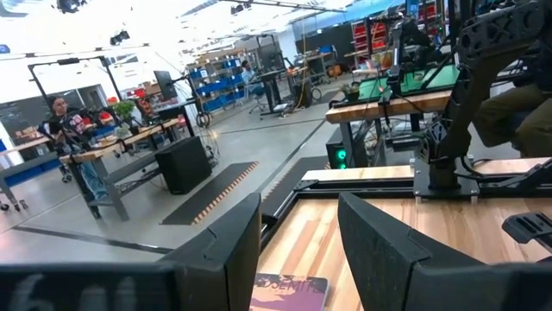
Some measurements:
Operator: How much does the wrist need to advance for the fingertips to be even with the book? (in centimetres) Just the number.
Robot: 27.9
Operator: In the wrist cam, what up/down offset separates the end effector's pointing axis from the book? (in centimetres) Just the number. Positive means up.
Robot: -33.2
